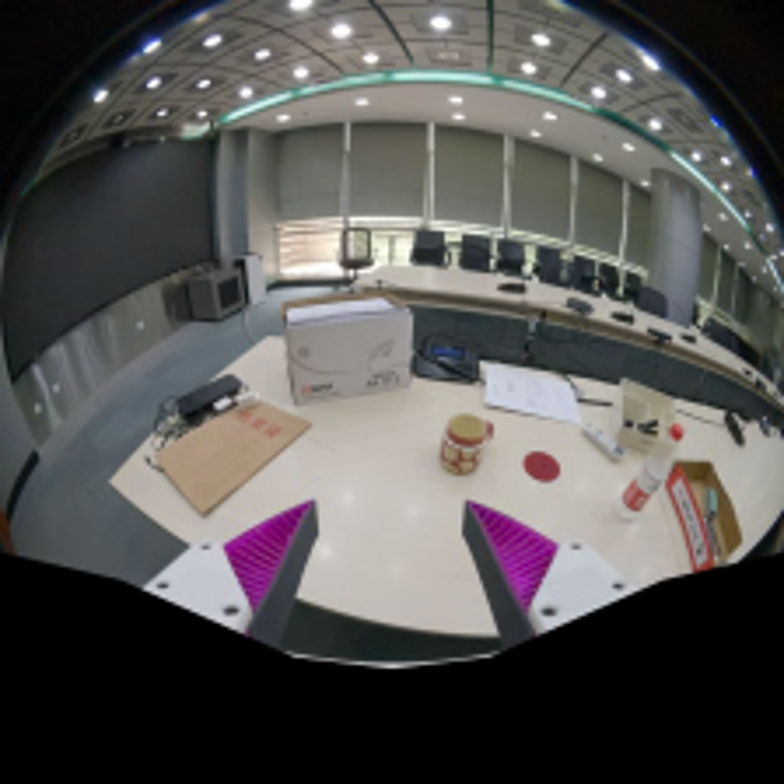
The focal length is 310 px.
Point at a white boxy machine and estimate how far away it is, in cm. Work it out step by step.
Location: (348, 344)
Edge pixels: (290, 352), (412, 343)
Apparent span = sqrt((412 - 290)^2 + (352 - 343)^2) = 122 px
Actual span ≈ 30.5 cm
Distance = focal length * actual span / apparent span = 310 * 30.5 / 122 = 77.5 cm
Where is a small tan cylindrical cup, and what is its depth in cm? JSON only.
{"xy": [467, 442], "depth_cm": 54.6}
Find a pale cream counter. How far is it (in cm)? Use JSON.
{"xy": [369, 509], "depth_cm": 51.4}
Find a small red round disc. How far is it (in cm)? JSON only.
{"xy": [544, 463], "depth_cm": 61.0}
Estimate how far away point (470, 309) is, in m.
1.900
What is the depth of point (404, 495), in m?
0.545
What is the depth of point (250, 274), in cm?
378.9
